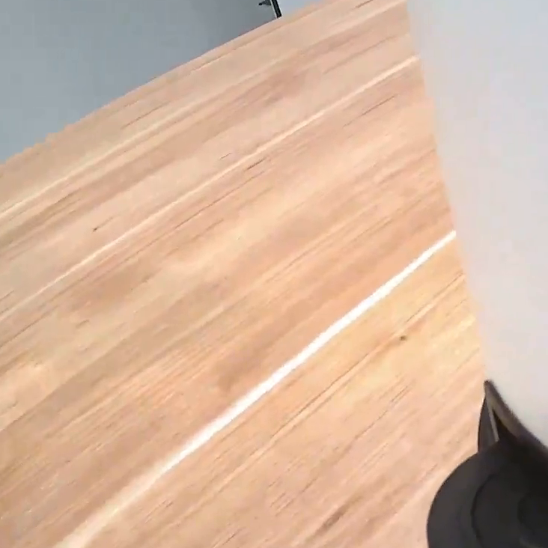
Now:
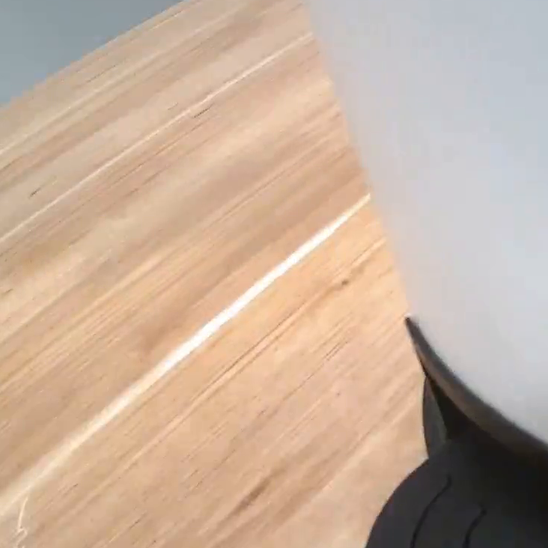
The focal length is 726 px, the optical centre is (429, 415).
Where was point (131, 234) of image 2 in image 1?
[200, 278]
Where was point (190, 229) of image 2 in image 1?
[257, 278]
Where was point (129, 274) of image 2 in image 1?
[203, 315]
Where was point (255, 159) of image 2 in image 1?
[312, 216]
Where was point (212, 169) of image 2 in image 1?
[272, 222]
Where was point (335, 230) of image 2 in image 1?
[391, 290]
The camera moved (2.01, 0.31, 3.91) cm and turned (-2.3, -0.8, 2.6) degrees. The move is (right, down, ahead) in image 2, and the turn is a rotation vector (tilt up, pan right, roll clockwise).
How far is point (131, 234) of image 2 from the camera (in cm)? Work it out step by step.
Same point in image 1: (200, 278)
Lens distortion: too large to triangulate
Estimated depth: about 31.0 cm
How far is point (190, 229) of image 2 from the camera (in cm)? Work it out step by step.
Same point in image 1: (257, 278)
Lens distortion: small
Corrected for the turn = (257, 278) rotated by (2.3, 0.8, -2.6) degrees = (260, 256)
Disparity in x = 260 - 190 = 70 px
Pixels from centre = 260 - 429 = -169 px
Depth = (focal length * move right - pixels from centre * move ahead) / disparity = (726 * 2.01 - (-169) * 3.91) / 70 = (1459.26 - (-660.79)) / 70 = 2120.05 / 70 = 30.3 cm
